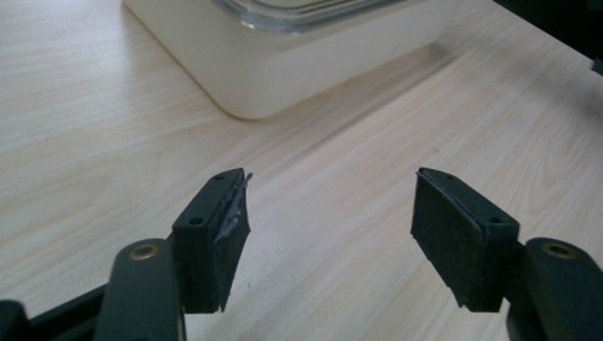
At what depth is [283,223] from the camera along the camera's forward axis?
0.574ft

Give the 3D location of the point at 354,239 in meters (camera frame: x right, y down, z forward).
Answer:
(0.031, 0.040, 0.180)

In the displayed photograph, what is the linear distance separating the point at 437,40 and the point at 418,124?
166mm

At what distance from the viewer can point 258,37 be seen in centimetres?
15.2

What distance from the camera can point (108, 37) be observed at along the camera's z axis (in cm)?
22.7

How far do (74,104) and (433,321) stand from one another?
24.2 cm

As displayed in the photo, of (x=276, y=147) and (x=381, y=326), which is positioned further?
(x=276, y=147)

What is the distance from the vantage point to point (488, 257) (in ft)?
0.228

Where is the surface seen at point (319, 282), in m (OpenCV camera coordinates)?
(0.009, 0.058, 0.161)

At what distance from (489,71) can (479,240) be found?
0.351 m

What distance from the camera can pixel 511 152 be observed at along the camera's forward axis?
10.48 inches

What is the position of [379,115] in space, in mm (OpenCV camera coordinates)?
(62, -45, 250)

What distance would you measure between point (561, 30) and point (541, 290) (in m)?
0.651

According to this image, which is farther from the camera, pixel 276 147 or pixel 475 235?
pixel 276 147

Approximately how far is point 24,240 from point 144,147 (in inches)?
2.76

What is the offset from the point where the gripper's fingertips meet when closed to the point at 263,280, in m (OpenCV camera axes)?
(-0.029, 0.048, 0.041)

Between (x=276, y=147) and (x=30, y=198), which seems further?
(x=276, y=147)

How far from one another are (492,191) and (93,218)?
0.261 meters

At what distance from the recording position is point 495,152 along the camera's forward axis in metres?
0.261

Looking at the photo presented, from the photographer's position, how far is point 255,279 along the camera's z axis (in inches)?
6.05

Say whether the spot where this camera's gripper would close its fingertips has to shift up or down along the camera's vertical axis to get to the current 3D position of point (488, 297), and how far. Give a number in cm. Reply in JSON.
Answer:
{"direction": "down", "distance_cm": 2.3}

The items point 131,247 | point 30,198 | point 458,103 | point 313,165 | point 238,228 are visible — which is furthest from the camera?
point 458,103

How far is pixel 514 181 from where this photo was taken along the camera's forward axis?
24.6 centimetres

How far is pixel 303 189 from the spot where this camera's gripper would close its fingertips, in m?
0.078

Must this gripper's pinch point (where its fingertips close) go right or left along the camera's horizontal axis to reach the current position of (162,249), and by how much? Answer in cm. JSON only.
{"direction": "left", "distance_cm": 4.0}

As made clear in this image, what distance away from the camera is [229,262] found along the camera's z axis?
3.25 inches

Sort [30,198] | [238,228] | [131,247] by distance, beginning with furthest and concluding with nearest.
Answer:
1. [30,198]
2. [238,228]
3. [131,247]
